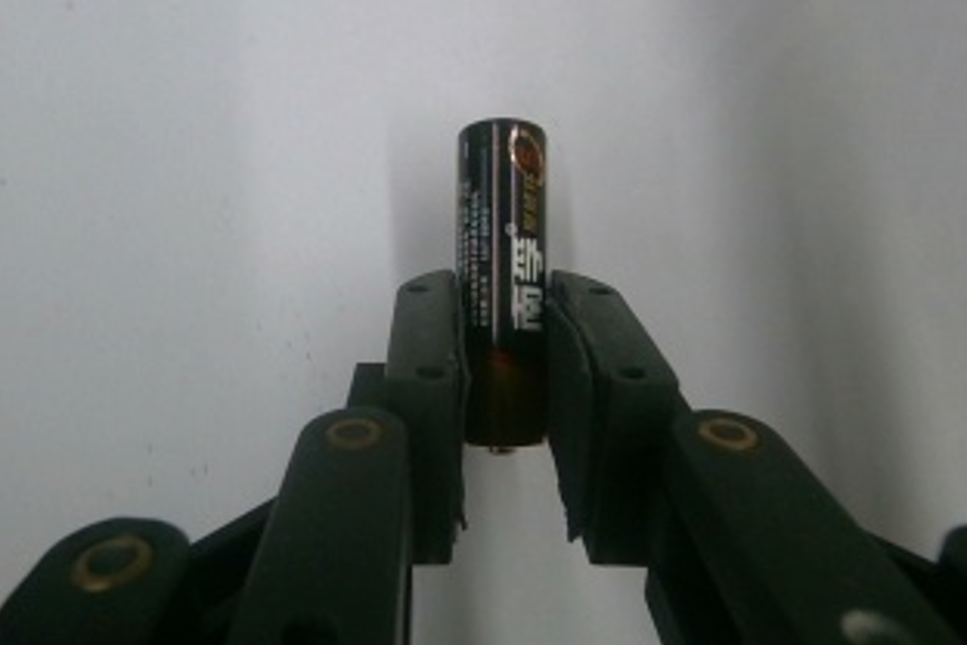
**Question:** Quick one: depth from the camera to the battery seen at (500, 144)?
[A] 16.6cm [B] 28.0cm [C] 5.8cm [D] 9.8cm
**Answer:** D

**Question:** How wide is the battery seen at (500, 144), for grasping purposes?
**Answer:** 1.2cm

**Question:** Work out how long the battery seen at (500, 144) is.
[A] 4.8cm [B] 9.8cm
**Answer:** A

